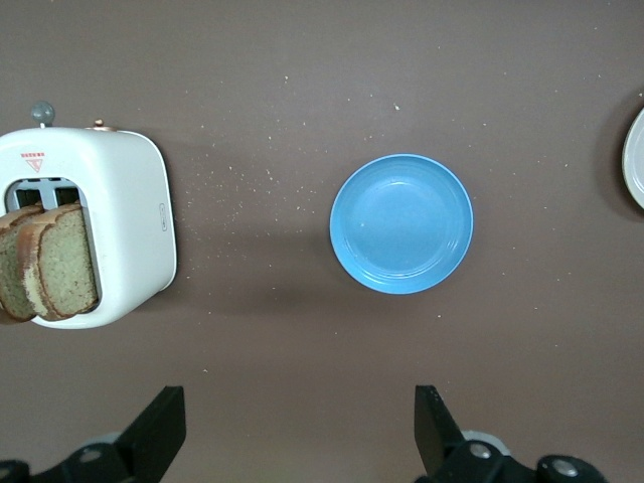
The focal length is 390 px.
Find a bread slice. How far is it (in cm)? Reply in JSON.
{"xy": [54, 259], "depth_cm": 36.9}
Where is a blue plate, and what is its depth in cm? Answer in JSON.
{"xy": [400, 213], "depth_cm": 55.5}
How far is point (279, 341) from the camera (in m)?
0.61
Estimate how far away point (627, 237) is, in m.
0.56
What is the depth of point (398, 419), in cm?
63.7
